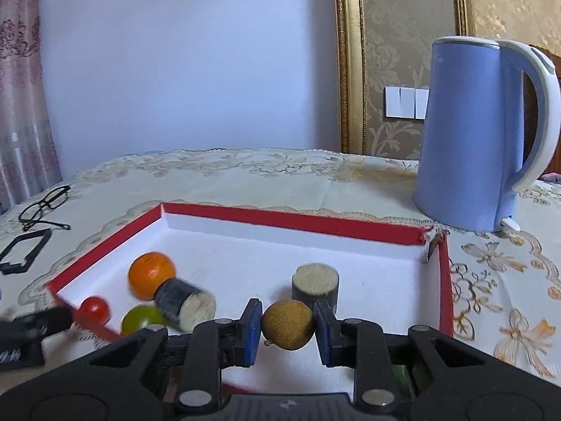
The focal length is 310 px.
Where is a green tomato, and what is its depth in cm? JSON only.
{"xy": [141, 316], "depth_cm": 19.6}
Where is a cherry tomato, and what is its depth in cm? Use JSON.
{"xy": [93, 307], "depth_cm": 21.3}
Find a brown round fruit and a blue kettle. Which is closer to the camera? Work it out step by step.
Brown round fruit: pixel (287, 323), depth: about 12.6 cm
Blue kettle: pixel (472, 171), depth: about 30.8 cm
Compare the depths: 12.6 < 30.8
Closer to the camera: brown round fruit
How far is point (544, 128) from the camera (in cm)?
21.8
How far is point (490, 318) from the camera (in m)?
0.207
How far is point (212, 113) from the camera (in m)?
0.964
